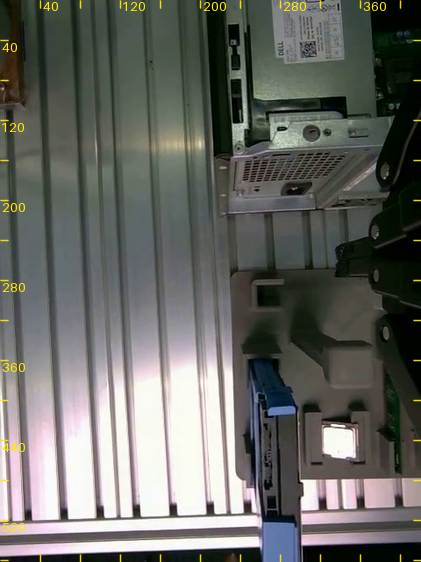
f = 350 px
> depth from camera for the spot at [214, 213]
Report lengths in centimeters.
about 37.2 centimetres
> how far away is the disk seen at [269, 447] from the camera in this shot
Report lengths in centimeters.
about 21.4 centimetres
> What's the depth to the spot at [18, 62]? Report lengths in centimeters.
about 37.3 centimetres
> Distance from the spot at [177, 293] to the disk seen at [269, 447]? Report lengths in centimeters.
about 19.6 centimetres
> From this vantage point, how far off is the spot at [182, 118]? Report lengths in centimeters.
about 37.5 centimetres
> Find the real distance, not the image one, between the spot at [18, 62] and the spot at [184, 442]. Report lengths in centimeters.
about 44.8 centimetres
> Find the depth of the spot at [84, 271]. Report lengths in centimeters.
about 37.5 centimetres
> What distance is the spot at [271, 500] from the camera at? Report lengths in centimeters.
about 21.3 centimetres
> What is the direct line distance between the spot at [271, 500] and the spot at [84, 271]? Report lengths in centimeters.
about 28.0 centimetres
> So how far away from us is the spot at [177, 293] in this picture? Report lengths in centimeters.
about 37.2 centimetres
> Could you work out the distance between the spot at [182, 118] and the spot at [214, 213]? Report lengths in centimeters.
about 11.1 centimetres
